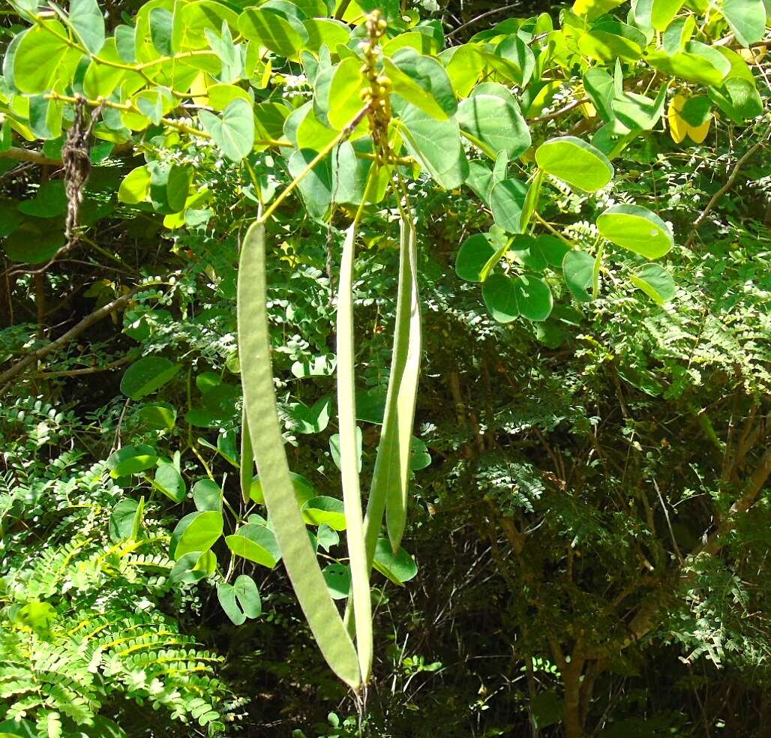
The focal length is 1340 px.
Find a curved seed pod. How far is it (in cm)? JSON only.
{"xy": [276, 463], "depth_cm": 66.0}
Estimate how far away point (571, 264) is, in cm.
91.1
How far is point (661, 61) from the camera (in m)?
0.900
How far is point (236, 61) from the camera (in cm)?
86.4
